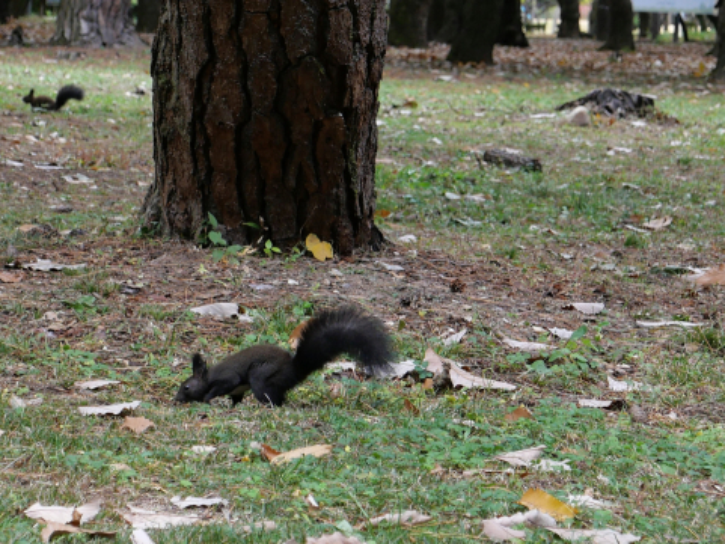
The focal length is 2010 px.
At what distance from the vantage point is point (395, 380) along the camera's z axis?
922cm

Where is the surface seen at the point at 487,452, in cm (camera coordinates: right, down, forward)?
(44, 64, 713)

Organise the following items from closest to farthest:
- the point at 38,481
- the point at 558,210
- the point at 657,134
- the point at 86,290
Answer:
the point at 38,481 < the point at 86,290 < the point at 558,210 < the point at 657,134

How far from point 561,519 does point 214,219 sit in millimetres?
6529

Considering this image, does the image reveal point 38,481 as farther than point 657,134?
No

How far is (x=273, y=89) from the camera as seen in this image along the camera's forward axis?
11.8 meters

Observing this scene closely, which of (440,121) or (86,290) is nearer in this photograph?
(86,290)

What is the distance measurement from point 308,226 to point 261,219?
293 mm

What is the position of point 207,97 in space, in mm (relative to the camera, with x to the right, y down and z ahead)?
(-920, -1036, 11906)

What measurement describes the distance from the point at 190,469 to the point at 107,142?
15.4 m

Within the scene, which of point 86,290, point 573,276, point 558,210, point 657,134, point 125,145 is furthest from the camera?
point 657,134

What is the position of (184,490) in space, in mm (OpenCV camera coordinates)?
(-563, 693, 6365)

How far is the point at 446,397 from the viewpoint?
8.51m

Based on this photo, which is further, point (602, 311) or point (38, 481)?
point (602, 311)

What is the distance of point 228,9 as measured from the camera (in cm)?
1161

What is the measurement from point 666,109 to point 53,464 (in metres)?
26.3

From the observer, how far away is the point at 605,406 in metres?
8.48

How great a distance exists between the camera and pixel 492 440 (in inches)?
289

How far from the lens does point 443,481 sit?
662 centimetres

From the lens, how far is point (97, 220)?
46.4ft

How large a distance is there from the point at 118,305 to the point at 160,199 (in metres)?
2.26

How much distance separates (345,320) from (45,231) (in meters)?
5.24

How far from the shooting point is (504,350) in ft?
32.4
